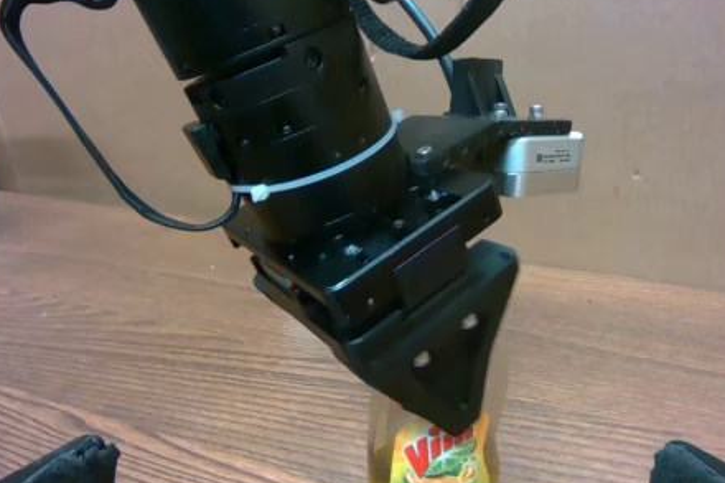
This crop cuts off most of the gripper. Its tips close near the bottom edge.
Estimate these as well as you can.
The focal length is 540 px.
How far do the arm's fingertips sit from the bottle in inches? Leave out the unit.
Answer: 5.4
